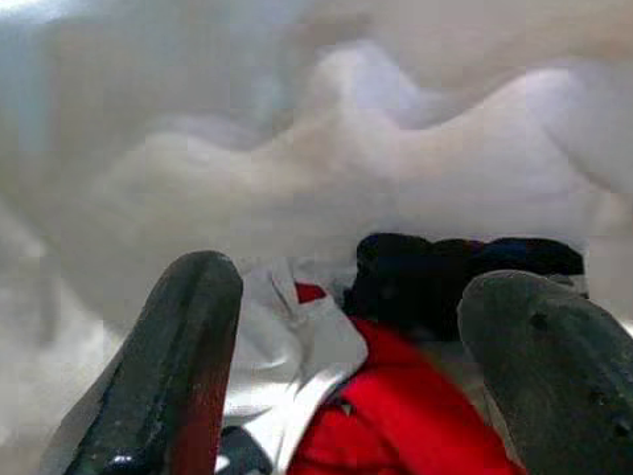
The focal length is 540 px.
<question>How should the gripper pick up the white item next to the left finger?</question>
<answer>Pinch a raised fold of it gently and lift slowly, so it doesn't drag the other items along.</answer>
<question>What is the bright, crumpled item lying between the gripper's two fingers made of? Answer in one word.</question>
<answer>Fabric</answer>
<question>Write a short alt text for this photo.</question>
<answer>Two dark gripper fingers reach toward a pile of red, white and black fabric in front of a pale, wavy surface.</answer>
<question>Can you tell how far the crumpled red garment seen at (412, 437) is from the camera? I need it in inches. Use a full sentence.</question>
<answer>From the viewpoint of this photo, the crumpled red garment seen at (412, 437) is 13 inches away.</answer>
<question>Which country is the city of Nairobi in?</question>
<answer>Kenya</answer>
